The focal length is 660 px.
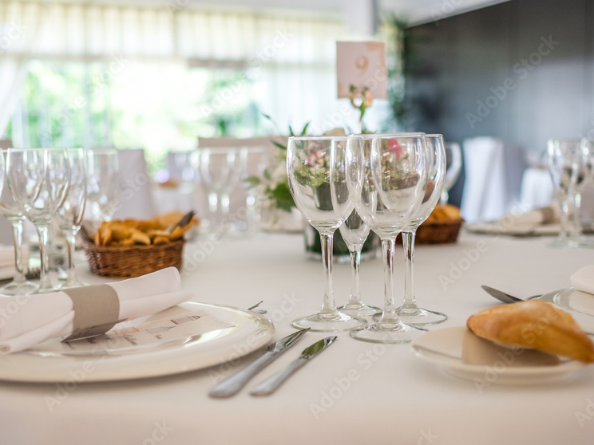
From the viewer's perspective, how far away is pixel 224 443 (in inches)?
21.0

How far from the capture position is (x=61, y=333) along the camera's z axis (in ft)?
2.26

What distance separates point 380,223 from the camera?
751 millimetres

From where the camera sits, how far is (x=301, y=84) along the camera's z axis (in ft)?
30.6

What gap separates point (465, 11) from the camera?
26.5 ft

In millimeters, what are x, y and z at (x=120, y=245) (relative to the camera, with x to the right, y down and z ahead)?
(-325, 42, 1210)

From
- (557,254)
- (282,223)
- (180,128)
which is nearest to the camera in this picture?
(557,254)

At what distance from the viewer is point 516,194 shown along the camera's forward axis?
471 centimetres

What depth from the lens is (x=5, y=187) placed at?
3.47 ft

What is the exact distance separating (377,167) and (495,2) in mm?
7661

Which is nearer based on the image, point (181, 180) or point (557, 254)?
point (557, 254)

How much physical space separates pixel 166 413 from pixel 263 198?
3.38ft

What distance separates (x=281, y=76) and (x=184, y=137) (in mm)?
1614

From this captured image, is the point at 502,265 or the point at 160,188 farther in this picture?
the point at 160,188

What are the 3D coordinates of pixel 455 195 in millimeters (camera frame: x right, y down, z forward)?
(1987, -334, 8254)

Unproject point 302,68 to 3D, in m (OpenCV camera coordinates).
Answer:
(0.07, -2.17, 9.33)

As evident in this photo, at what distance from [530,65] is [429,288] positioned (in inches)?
267

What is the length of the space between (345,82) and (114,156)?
0.58 metres

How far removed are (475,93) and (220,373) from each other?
7.86 m

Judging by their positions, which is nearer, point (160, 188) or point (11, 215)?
point (11, 215)

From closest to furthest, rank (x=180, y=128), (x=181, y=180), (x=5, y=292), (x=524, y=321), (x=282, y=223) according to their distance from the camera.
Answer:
(x=524, y=321)
(x=5, y=292)
(x=282, y=223)
(x=181, y=180)
(x=180, y=128)

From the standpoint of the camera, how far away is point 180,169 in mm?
3928

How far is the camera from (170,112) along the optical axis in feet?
28.6
